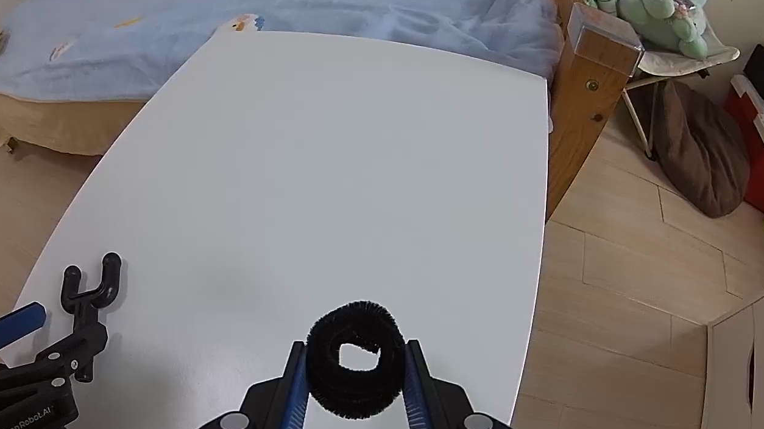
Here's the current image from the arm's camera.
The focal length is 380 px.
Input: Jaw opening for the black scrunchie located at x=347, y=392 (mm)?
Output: 30 mm.
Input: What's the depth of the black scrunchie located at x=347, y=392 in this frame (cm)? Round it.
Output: 11 cm.
